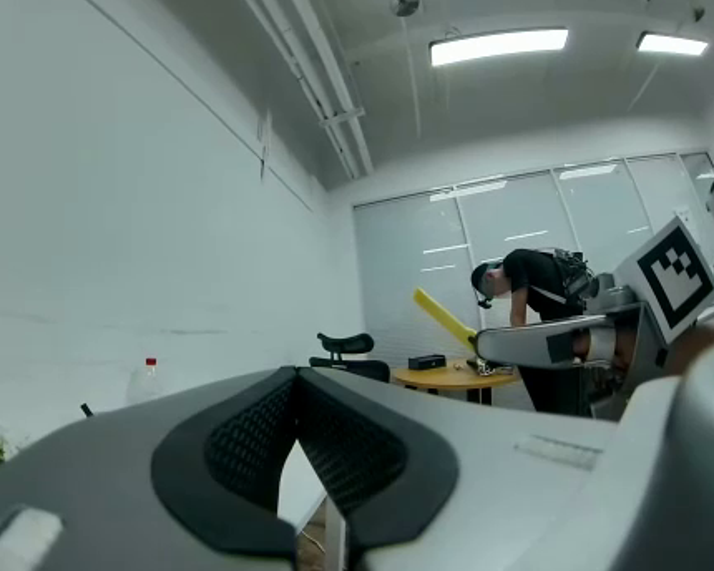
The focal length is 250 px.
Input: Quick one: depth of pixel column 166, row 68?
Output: 23.7 in
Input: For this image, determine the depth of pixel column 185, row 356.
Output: 29.6 in
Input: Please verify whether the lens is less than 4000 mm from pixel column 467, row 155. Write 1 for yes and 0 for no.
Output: 1
